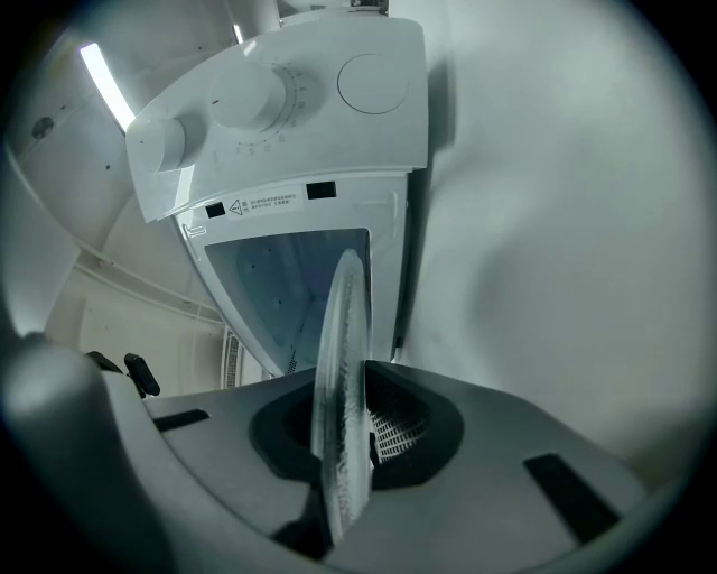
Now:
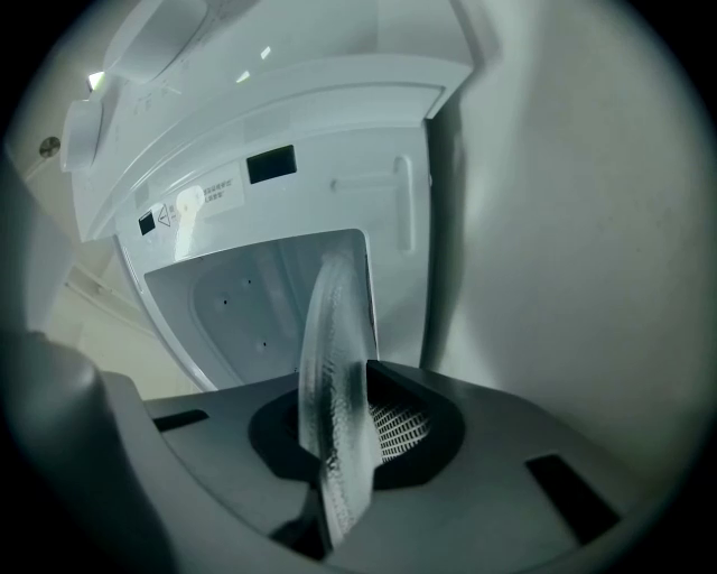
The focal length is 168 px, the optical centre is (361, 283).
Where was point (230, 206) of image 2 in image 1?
[293, 209]
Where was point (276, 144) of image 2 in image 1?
[325, 179]
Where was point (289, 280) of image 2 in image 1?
[300, 250]
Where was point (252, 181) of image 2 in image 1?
[309, 197]
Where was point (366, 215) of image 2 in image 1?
[371, 223]
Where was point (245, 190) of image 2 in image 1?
[305, 202]
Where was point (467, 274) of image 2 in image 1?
[425, 257]
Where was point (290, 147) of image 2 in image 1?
[333, 182]
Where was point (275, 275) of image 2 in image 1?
[288, 245]
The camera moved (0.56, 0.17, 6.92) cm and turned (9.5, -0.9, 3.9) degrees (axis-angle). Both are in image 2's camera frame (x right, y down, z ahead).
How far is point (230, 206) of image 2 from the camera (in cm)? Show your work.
In image 1: (293, 209)
Lens distortion: too large to triangulate
Estimated depth ~ 6.3 cm
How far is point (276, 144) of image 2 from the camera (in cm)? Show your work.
In image 1: (325, 179)
Lens distortion: too large to triangulate
Estimated depth ~ 5.2 cm
